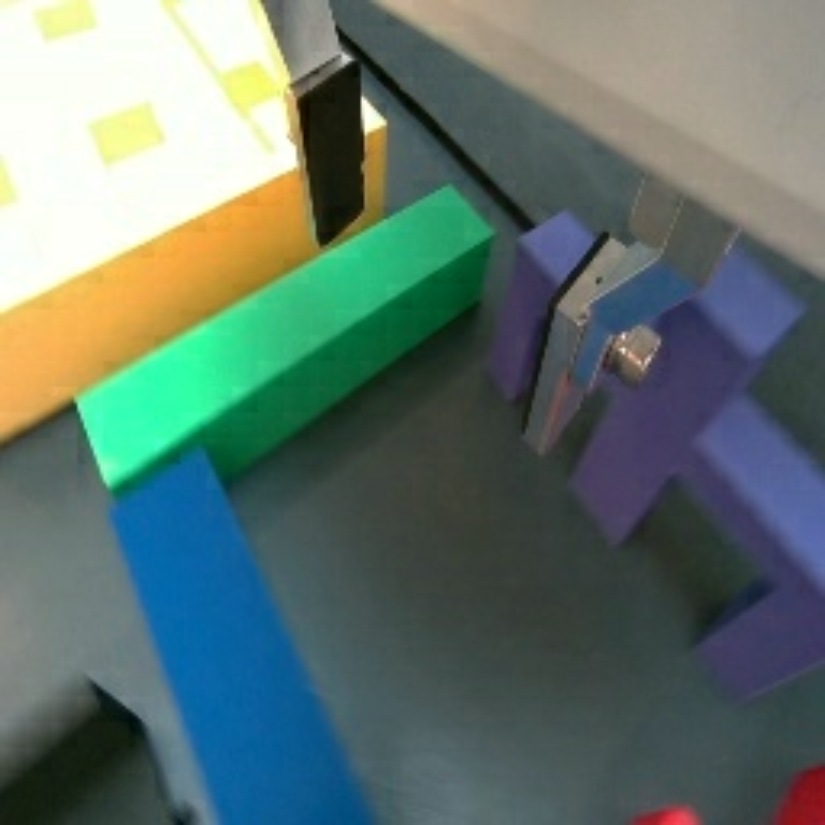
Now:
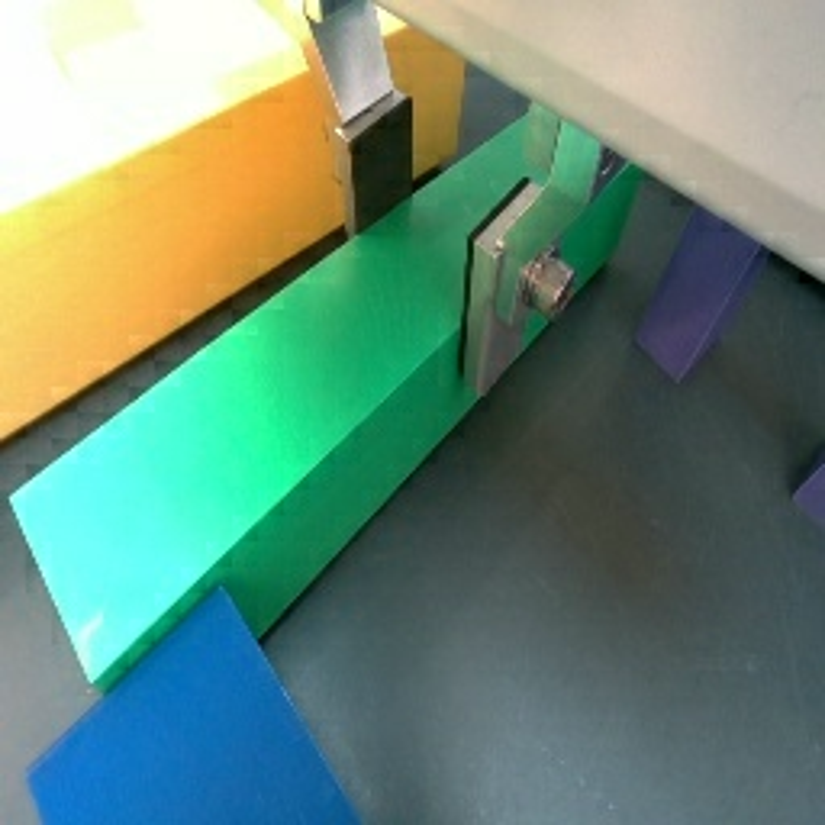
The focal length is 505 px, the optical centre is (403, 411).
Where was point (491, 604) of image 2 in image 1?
[355, 530]
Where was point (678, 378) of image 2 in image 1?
[510, 398]
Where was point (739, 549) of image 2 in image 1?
[524, 512]
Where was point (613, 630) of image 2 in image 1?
[429, 552]
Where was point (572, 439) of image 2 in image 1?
[428, 433]
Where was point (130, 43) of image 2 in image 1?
[150, 156]
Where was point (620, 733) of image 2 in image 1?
[420, 609]
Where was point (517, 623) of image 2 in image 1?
[369, 542]
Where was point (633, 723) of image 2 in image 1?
[429, 605]
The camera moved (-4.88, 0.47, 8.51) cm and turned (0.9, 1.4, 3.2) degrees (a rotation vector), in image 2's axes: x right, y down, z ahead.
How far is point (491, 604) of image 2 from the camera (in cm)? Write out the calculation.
Same point in image 1: (355, 530)
Lens distortion: small, but non-square pixels can throw off triangulation
Depth by eye ≈ 13.8 cm
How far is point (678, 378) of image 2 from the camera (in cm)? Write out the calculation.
Same point in image 1: (510, 398)
Lens distortion: small
With the camera's turn undone = (510, 398) rotated by (-0.9, -1.4, -3.2) degrees = (496, 400)
Shift in x = 496 - 678 = -182 px
Pixels from centre = 496 - 403 = 93 px
Depth = (focal length × move right - pixels from centre × move ahead) / shift = (505 × (-4.88) - 93 × 8.51) / (-182) = (-2464.4 - 791.43) / (-182) = -3255.83 / (-182) = 17.9 cm
